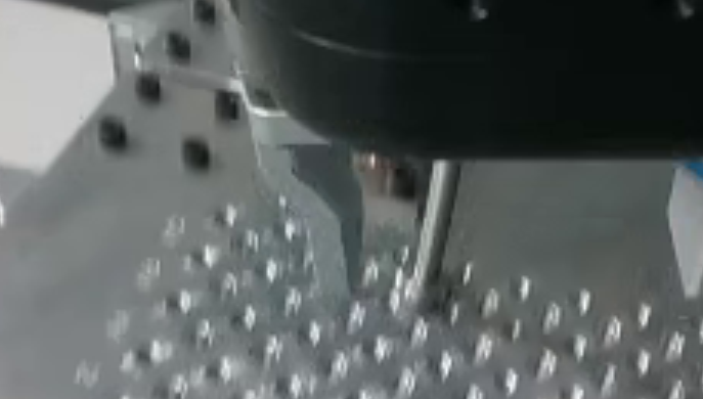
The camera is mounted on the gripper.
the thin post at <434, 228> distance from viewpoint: 11 inches.
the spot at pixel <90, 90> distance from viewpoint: 60 inches.
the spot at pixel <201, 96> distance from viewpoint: 14 inches.
